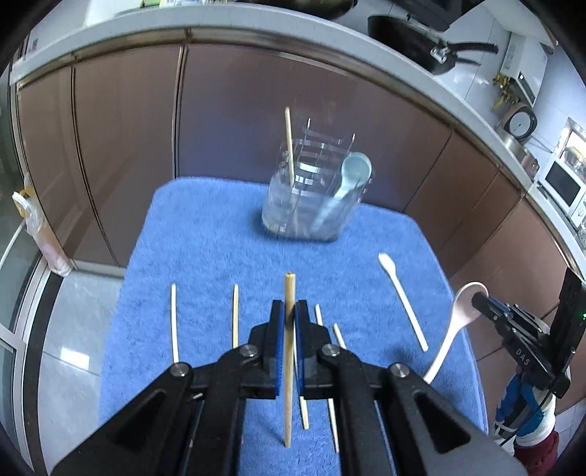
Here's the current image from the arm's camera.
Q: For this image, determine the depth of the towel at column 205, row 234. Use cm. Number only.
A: 31.9
